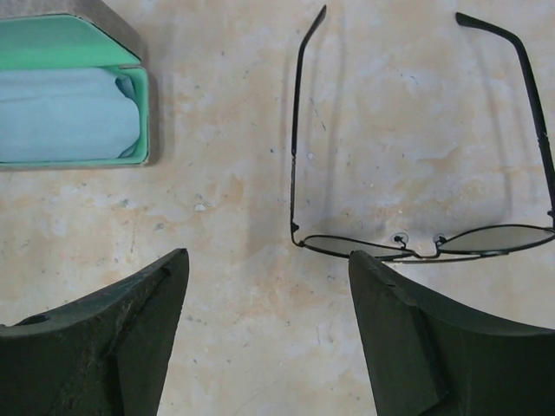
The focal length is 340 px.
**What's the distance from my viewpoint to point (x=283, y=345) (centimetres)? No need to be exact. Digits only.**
23

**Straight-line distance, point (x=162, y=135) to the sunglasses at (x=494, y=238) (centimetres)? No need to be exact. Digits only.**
23

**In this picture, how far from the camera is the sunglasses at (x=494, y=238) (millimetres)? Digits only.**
217

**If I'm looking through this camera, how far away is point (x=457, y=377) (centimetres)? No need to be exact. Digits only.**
6

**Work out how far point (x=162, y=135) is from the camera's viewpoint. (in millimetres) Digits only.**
239

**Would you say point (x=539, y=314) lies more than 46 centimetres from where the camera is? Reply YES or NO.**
NO.

